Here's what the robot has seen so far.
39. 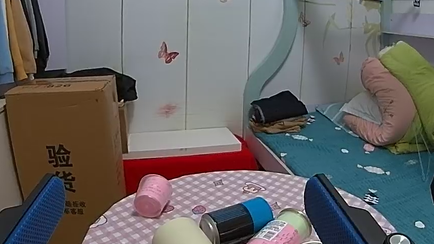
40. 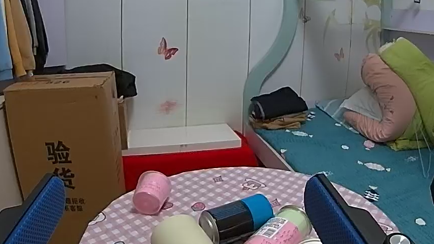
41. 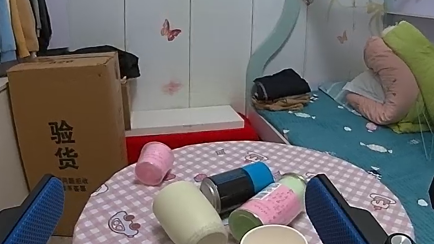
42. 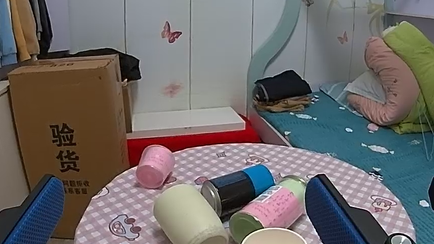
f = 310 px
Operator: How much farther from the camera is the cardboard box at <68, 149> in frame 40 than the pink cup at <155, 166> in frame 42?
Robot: 607 millimetres
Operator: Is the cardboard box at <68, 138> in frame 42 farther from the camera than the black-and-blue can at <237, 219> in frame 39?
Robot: yes
